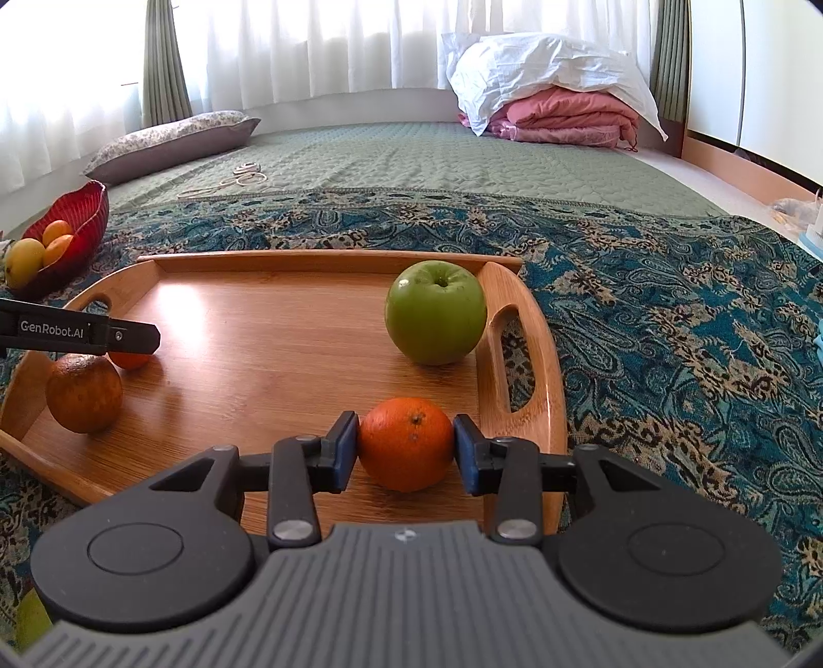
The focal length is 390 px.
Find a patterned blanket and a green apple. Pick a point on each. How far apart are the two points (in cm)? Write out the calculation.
Patterned blanket: at (684, 326), depth ≈ 25.3 cm
Green apple: at (435, 302), depth ≈ 19.6 cm
Offset across the image ≈ 21.0 cm
Depth offset = 25.3 − 19.6 = 5.7 cm
Straight-line distance = √(offset across the image² + depth offset²) = √(21.0² + 5.7²) = 21.8 cm
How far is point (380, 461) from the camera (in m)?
0.123
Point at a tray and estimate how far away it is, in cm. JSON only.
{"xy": [275, 341], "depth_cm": 24.1}
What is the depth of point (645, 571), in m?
0.041
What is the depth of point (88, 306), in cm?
27.0
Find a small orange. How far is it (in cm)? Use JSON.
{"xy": [407, 437], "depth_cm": 12.2}
